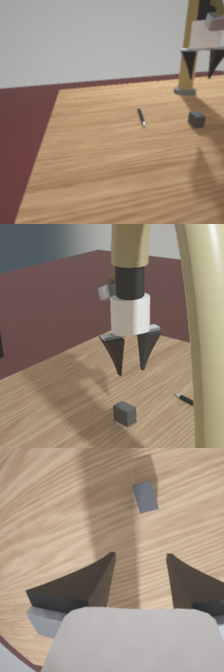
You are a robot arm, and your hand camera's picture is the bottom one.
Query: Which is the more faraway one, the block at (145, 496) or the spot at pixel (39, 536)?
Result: The spot at pixel (39, 536)
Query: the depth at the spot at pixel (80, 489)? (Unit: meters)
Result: 0.226m
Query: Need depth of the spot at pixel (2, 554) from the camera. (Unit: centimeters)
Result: 33.2cm
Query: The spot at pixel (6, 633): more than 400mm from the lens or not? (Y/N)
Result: Y
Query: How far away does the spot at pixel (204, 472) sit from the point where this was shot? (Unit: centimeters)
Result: 17.7cm
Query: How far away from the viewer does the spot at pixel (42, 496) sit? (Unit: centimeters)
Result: 24.4cm
